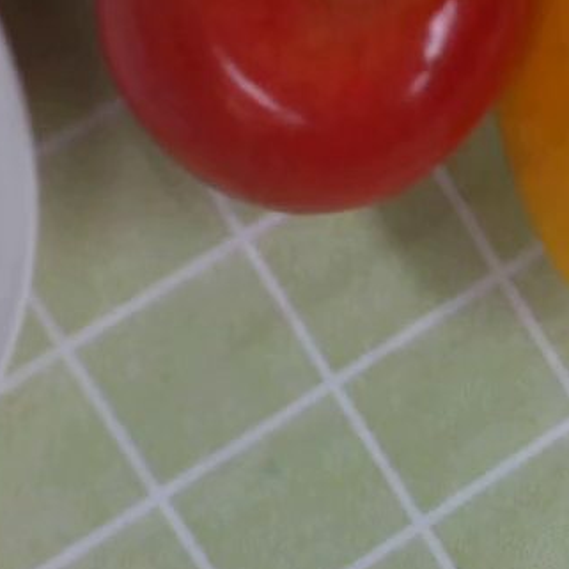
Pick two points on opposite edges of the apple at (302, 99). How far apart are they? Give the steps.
Physical size ≈ 6.9 cm
Edge pixels: (124, 99), (493, 99)
Size in the image = 493 − 124 = 369 px
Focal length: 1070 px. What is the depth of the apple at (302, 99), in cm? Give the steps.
Depth = focal length × physical size ÷ size in the image = 1070 × 6.9 ÷ 369 = 20.0 cm
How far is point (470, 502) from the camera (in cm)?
24.9
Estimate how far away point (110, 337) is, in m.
0.241
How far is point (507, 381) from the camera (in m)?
0.250
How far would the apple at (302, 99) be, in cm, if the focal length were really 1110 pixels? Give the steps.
Depth = focal length × physical size ÷ size in the image = 1110 × 6.9 ÷ 369 = 20.8 cm
